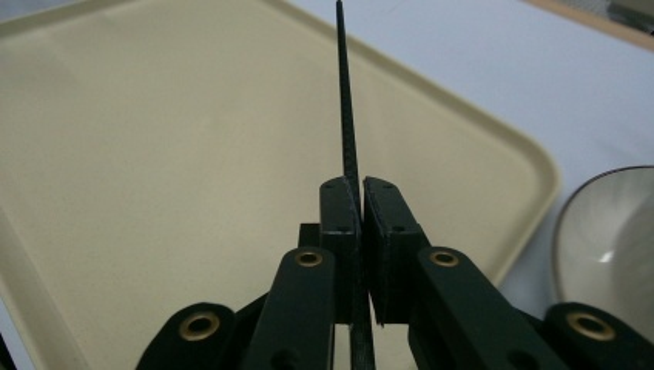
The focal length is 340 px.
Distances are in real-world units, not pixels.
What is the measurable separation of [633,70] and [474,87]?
15.6 cm

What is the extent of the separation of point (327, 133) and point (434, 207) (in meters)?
0.08

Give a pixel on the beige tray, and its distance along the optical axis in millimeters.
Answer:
(155, 154), 203 millimeters

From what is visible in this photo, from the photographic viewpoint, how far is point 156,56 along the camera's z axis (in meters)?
0.27

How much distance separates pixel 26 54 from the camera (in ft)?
0.84

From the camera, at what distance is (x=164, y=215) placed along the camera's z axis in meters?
0.18

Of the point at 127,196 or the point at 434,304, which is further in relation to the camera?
the point at 127,196

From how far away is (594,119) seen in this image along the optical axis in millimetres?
249

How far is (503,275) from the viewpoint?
155mm

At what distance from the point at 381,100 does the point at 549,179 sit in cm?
11.9

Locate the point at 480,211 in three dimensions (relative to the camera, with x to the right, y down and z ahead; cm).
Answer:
(8.7, 1.5, 18.9)

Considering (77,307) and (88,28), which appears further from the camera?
(88,28)

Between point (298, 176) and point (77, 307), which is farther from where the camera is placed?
point (298, 176)

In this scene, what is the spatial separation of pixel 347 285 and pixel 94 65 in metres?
0.28

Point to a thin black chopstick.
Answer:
[344, 93]

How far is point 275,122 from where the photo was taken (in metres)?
0.22

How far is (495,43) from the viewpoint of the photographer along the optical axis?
306mm

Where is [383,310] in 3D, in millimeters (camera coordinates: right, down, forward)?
(13, 29, 78)

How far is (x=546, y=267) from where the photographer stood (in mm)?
173
